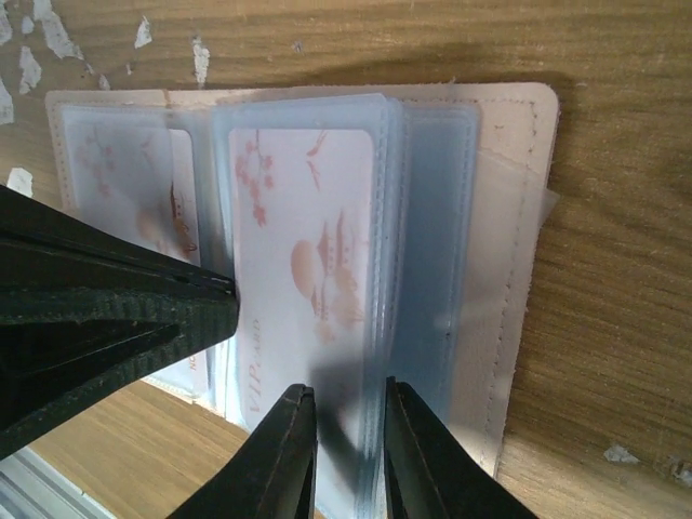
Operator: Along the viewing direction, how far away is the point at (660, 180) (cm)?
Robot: I'd say 7.4 centimetres.
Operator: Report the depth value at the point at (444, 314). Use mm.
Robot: Its depth is about 96 millimetres.
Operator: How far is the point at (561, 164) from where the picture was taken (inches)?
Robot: It's roughly 3.2 inches from the lens.
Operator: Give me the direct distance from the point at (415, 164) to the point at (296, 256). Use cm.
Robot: My estimate is 3.5 centimetres.
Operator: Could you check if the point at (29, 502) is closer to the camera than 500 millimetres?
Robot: Yes
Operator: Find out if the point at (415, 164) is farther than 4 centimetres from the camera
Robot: Yes
